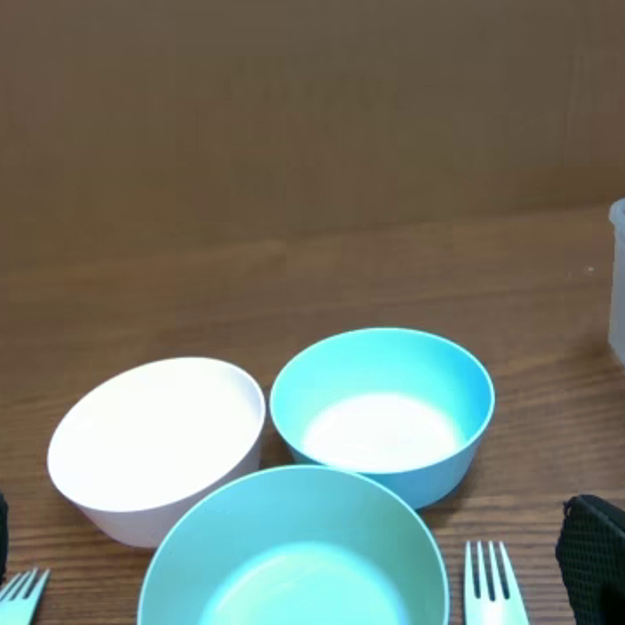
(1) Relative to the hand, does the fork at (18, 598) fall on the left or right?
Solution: Left.
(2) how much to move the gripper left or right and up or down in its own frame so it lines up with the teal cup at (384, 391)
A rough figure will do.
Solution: Right by 6 cm and down by 14 cm.
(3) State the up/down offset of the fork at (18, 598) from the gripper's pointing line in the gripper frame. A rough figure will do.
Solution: Down by 17 cm.
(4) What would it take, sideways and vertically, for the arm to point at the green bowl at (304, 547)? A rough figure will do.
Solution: Right by 1 cm and down by 15 cm.
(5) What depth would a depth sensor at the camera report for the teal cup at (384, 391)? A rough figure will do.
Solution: 37 cm.
